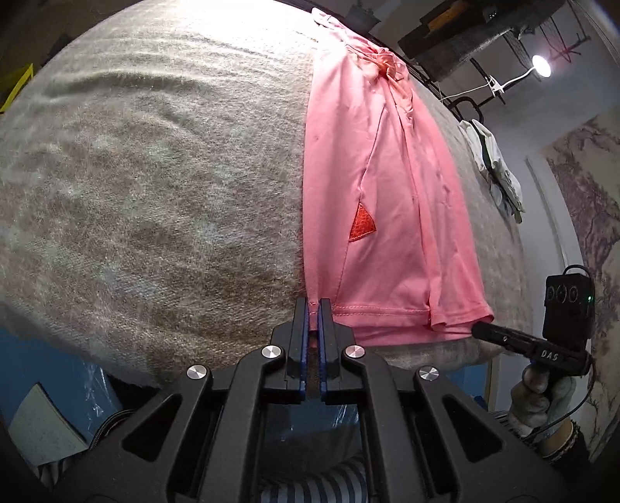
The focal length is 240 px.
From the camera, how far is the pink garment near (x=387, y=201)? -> 189 mm
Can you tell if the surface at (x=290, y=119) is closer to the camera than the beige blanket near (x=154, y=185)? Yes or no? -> no
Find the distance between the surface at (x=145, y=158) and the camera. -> 112 mm
